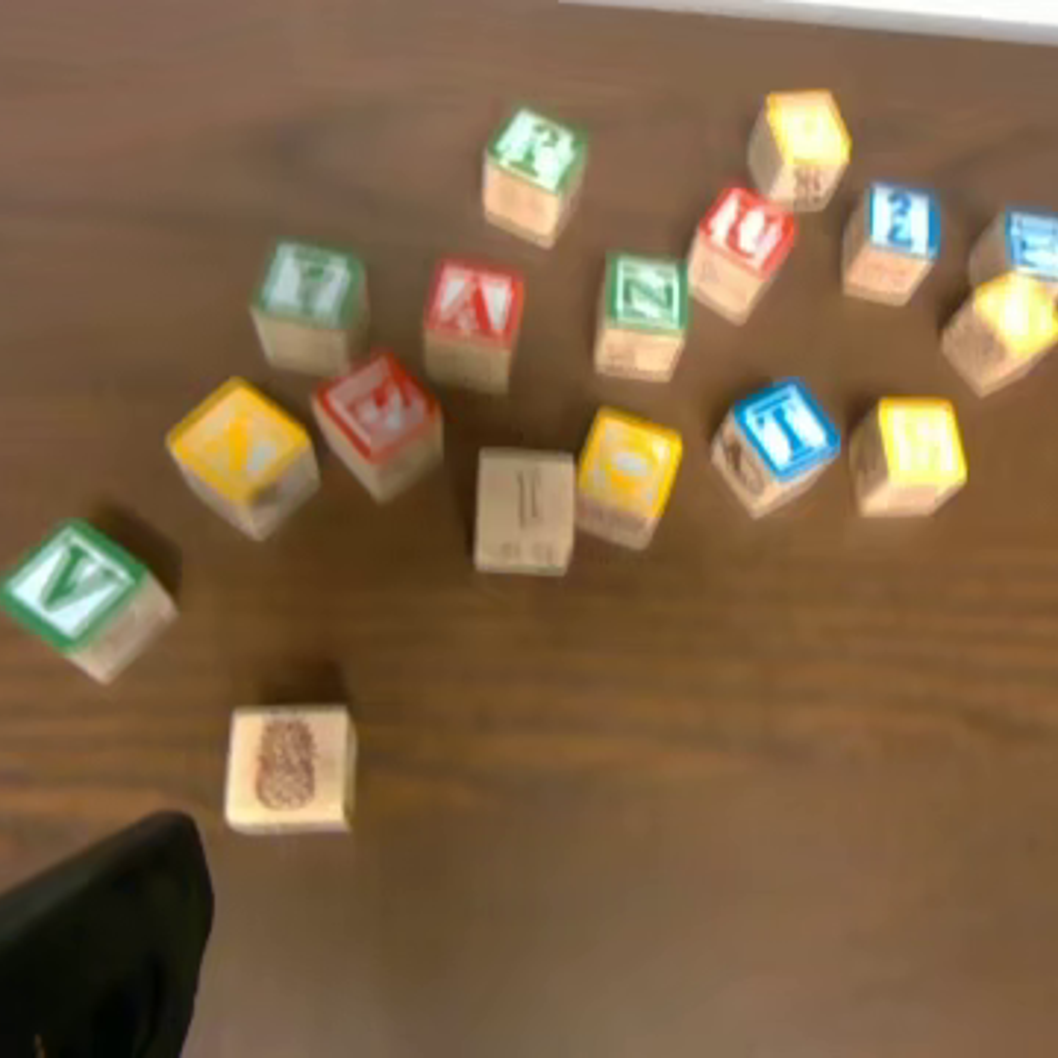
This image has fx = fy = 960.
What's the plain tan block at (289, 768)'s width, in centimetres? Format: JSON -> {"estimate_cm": 3.2}
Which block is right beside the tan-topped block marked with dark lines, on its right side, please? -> A yellow-topped block
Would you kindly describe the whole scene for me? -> Many small wooden toy blocks are scattered across a dark brown wood-grain surface. Most have colored tops in red, green, blue or yellow, while a couple show bare wood with printed markings. A dark object, probably part of the gripper, is visible in the lower left corner.
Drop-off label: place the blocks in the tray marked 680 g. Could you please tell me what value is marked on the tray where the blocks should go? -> The tray is marked 680 g.
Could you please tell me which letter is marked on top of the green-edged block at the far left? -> V
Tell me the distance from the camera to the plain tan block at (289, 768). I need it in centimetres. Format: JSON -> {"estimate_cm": 25.7}
